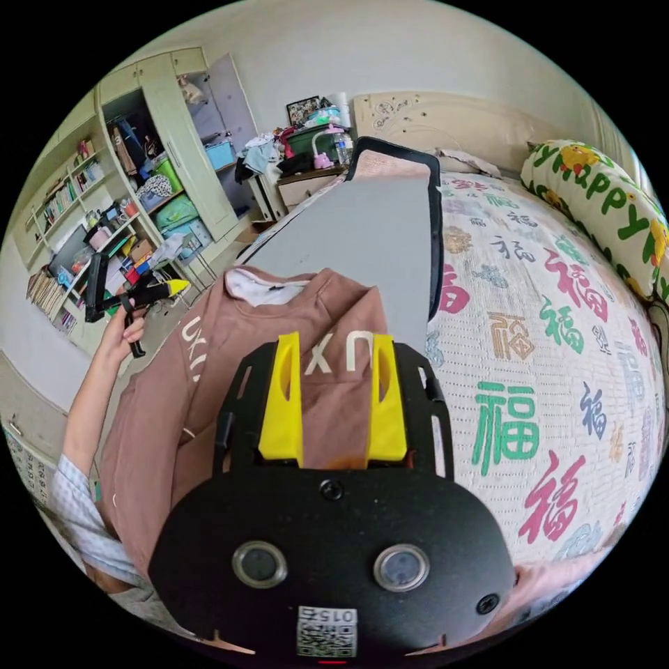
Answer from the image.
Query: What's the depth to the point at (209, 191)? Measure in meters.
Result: Measured from the camera, the point at (209, 191) is 1.451m away.
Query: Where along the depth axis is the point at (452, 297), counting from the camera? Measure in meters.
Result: The point at (452, 297) has a depth from the camera of 0.279m.
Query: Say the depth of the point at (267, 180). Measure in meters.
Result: The point at (267, 180) lies at roughly 1.295m from the camera.
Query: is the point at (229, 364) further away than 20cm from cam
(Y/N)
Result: Y.
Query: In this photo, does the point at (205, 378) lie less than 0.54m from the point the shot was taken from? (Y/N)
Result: Y.
